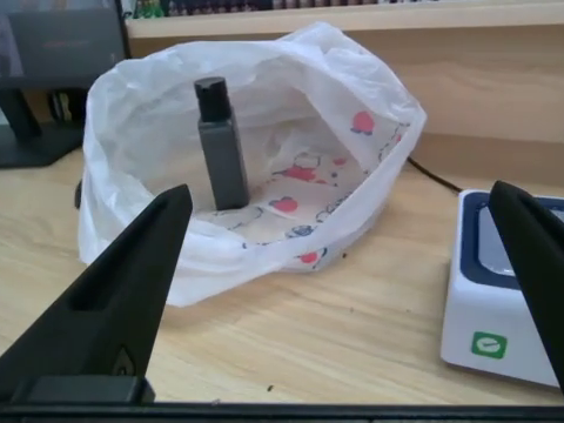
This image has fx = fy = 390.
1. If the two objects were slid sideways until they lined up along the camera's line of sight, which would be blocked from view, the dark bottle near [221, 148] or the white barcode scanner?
The dark bottle
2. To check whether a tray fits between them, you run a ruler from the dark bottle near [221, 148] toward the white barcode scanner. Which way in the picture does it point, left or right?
Right
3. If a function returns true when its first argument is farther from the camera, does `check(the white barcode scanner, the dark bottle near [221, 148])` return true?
No
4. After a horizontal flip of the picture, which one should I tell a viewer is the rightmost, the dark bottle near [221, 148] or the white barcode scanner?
The dark bottle
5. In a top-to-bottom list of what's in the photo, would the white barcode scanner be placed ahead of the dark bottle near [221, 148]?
No
